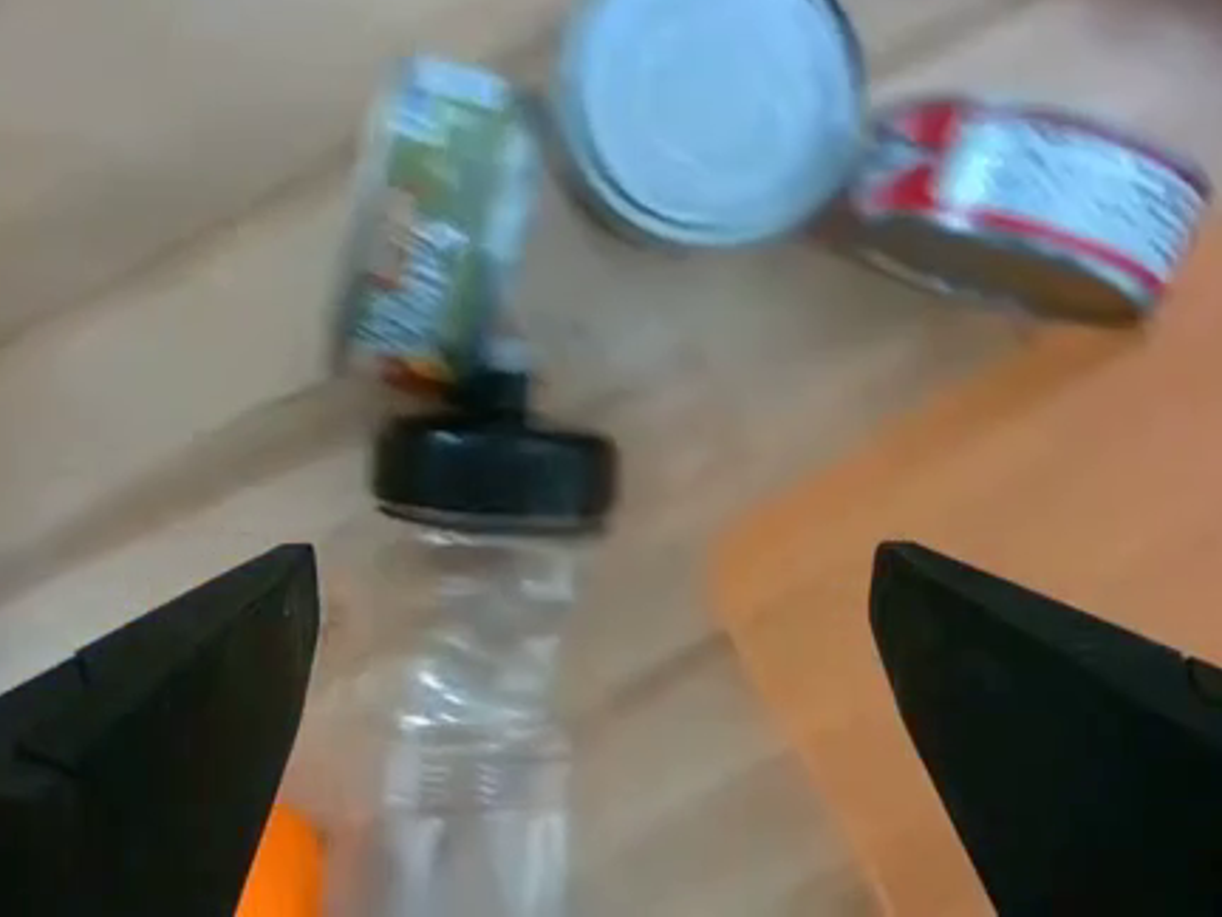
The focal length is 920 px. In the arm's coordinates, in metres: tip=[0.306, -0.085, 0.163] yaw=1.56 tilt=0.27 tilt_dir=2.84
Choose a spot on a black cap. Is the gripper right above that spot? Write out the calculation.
Black cap: at (496, 476)
Going straight down, the gripper lands at: (523, 453)
Offset right in the picture ≈ -0.006 m
Offset up in the picture ≈ -0.006 m
Picture right, in the arm's axes = (cos(yaw), sin(yaw)) = (cos(1.56), sin(1.56)) = (0.011, 1.000)
Picture up, in the arm's axes = (-sin(yaw), cos(yaw)) = (-1.000, 0.011)
Move = offset right × picture right + offset up × picture up = -0.006 × (0.011, 1.000) + (-0.006) × (-1.000, 0.011) = (0.006, -0.006) m
Target = tip + move = (0.306, -0.085) + (0.006, -0.006) = (0.312, -0.091) m
Length of the move = √(0.006² + (-0.006)²) = 0.008 m
Lined up (within 0.02 m)? 0.008 < 0.02, so yes
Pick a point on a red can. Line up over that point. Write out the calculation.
Red can: at (1031, 191)
Going straight down, the gripper lands at: (523, 453)
Offset right in the picture ≈ 0.121 m
Offset up in the picture ≈ 0.063 m
Picture right, in the arm's axes = (cos(yaw), sin(yaw)) = (cos(1.56), sin(1.56)) = (0.011, 1.000)
Picture up, in the arm's axes = (-sin(yaw), cos(yaw)) = (-1.000, 0.011)
Move = offset right × picture right + offset up × picture up = 0.121 × (0.011, 1.000) + 0.063 × (-1.000, 0.011) = (-0.062, 0.122) m
Target = tip + move = (0.306, -0.085) + (-0.062, 0.122) = (0.244, 0.037) m
Length of the move = √((-0.062)² + 0.122²) = 0.137 m
Lined up already (within 0.02 m)? 0.137 ≥ 0.02, so no
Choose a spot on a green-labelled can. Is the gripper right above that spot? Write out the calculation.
Green-labelled can: at (442, 210)
Going straight down, the gripper lands at: (523, 453)
Offset right in the picture ≈ -0.019 m
Offset up in the picture ≈ 0.056 m
Picture right, in the arm's axes = (cos(yaw), sin(yaw)) = (cos(1.56), sin(1.56)) = (0.011, 1.000)
Picture up, in the arm's axes = (-sin(yaw), cos(yaw)) = (-1.000, 0.011)
Move = offset right × picture right + offset up × picture up = -0.019 × (0.011, 1.000) + 0.056 × (-1.000, 0.011) = (-0.056, -0.018) m
Target = tip + move = (0.306, -0.085) + (-0.056, -0.018) = (0.250, -0.103) m
Length of the move = √((-0.056)² + (-0.018)²) = 0.059 m
Lined up (within 0.02 m)? 0.059 ≥ 0.02, so no
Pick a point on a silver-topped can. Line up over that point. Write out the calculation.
Silver-topped can: at (705, 83)
Going straight down, the gripper lands at: (523, 453)
Offset right in the picture ≈ 0.054 m
Offset up in the picture ≈ 0.099 m
Picture right, in the arm's axes = (cos(yaw), sin(yaw)) = (cos(1.56), sin(1.56)) = (0.011, 1.000)
Picture up, in the arm's axes = (-sin(yaw), cos(yaw)) = (-1.000, 0.011)
Move = offset right × picture right + offset up × picture up = 0.054 × (0.011, 1.000) + 0.099 × (-1.000, 0.011) = (-0.098, 0.055) m
Target = tip + move = (0.306, -0.085) + (-0.098, 0.055) = (0.208, -0.030) m
Length of the move = √((-0.098)² + 0.055²) = 0.112 m
Lined up already (within 0.02 m)? 0.112 ≥ 0.02, so no
